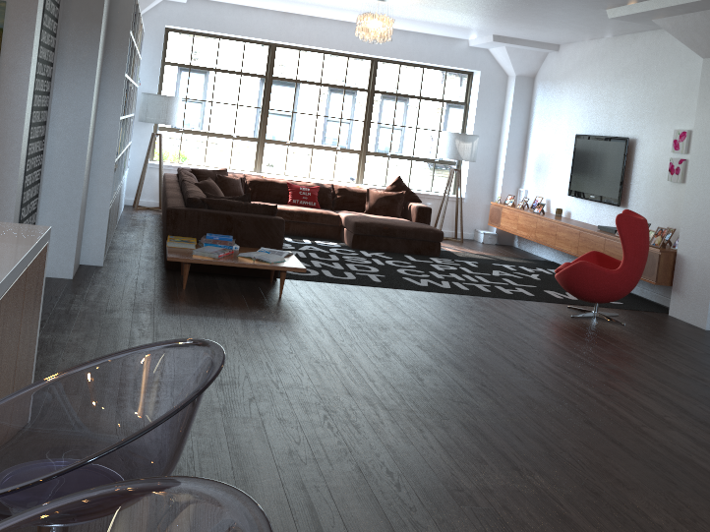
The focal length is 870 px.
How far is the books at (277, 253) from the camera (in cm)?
758.5
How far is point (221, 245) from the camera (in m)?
7.524
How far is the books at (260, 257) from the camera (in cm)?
721.5
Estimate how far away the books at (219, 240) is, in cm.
754.5
